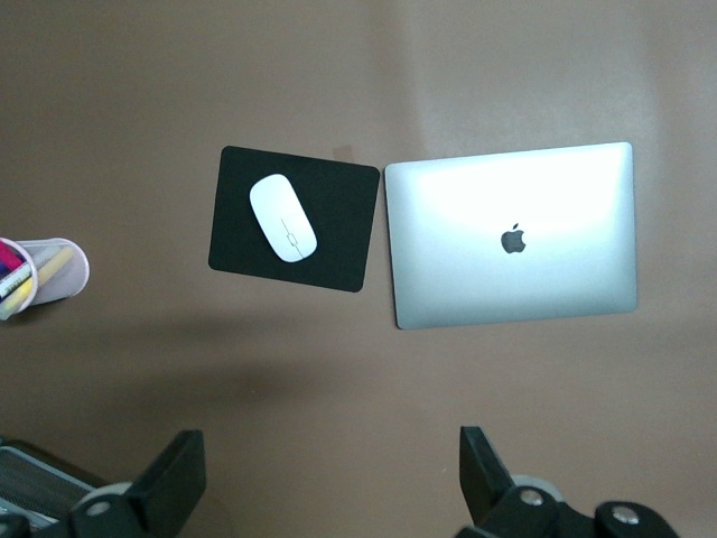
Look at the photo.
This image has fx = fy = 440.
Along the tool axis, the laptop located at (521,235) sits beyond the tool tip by 0.38 m.
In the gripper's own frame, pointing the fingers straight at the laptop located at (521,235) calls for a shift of 0.21 m to the right and 0.08 m up.
